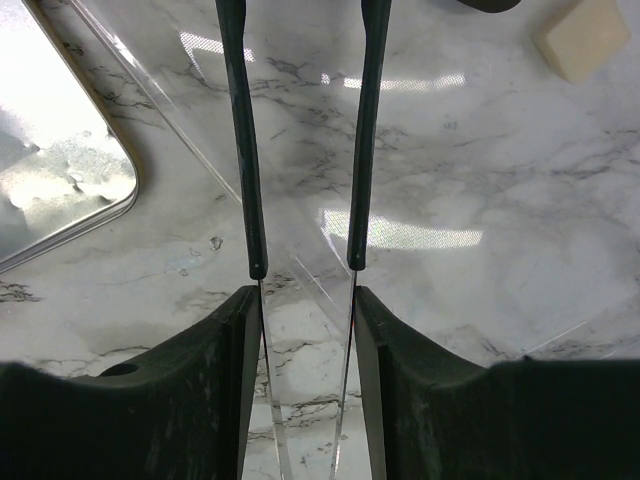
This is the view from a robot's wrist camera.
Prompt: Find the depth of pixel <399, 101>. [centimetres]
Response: 18.0

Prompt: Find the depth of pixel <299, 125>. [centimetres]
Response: 18.2

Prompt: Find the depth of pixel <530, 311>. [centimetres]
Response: 23.7

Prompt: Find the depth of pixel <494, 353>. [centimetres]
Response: 24.9

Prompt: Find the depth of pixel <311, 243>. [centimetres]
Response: 20.8

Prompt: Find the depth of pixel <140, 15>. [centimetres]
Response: 15.9

